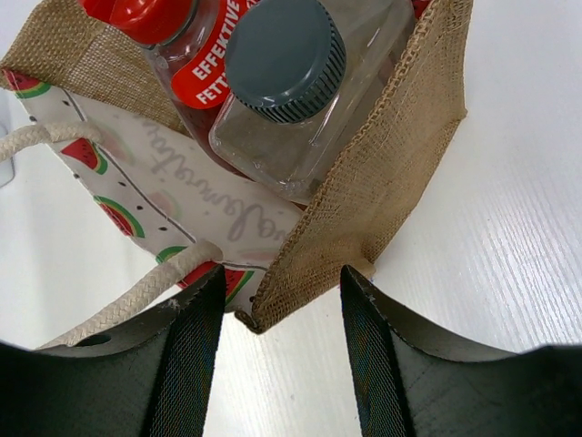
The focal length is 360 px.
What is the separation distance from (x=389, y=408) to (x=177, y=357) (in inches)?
1.93

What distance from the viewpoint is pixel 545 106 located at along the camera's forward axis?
9.06 inches

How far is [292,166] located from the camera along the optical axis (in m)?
0.12

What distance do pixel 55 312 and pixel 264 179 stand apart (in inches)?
15.37

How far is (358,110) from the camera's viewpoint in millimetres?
117

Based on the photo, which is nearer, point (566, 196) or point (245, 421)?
point (566, 196)

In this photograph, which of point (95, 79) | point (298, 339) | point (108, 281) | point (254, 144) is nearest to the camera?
point (254, 144)

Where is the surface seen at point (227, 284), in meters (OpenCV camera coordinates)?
(-0.026, 0.025, 0.144)

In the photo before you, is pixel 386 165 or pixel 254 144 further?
pixel 386 165

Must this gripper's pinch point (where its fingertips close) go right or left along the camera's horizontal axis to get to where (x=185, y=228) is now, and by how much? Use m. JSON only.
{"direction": "left", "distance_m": 0.052}

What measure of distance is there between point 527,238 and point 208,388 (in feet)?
0.71

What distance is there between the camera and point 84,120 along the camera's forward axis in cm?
20.8

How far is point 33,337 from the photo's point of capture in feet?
1.33

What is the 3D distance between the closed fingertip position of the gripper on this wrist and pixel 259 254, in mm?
38

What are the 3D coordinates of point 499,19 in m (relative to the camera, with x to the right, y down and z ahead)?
(0.145, -0.140, 0.244)

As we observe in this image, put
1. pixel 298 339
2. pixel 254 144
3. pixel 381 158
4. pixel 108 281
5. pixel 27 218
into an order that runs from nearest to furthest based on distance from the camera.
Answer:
pixel 254 144 < pixel 381 158 < pixel 298 339 < pixel 108 281 < pixel 27 218

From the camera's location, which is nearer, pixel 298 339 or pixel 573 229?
pixel 573 229

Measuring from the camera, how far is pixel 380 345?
0.09 meters

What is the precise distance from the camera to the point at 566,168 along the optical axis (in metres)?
0.22

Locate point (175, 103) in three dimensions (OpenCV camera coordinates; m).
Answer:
(-0.046, -0.048, 0.143)

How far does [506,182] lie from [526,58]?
0.277ft

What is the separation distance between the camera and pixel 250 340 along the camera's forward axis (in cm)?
30.0

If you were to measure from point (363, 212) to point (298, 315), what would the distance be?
0.14m

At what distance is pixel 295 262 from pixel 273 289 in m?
0.01

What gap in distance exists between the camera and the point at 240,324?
305 mm

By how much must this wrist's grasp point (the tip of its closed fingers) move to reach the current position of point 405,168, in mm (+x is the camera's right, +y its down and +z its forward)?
(66, -49, 47)

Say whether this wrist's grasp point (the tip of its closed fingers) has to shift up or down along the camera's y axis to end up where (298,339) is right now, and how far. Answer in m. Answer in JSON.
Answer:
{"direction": "down", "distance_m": 0.073}
